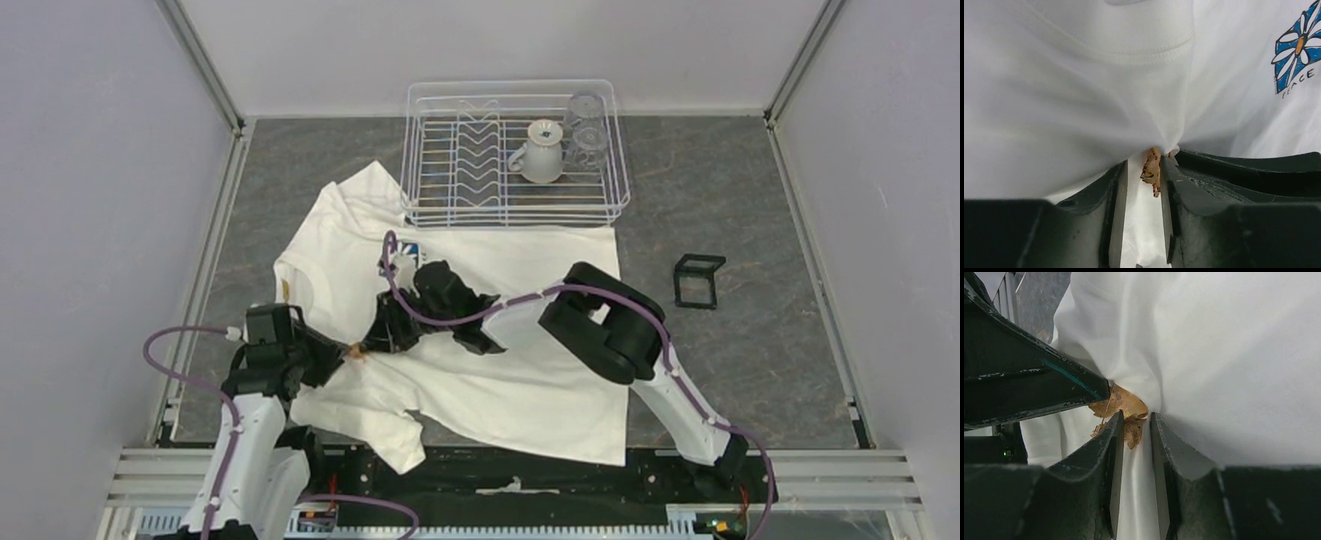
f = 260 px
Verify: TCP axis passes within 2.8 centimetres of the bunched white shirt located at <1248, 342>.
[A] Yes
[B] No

[B]

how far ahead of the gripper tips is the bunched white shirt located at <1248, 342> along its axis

1.2 centimetres

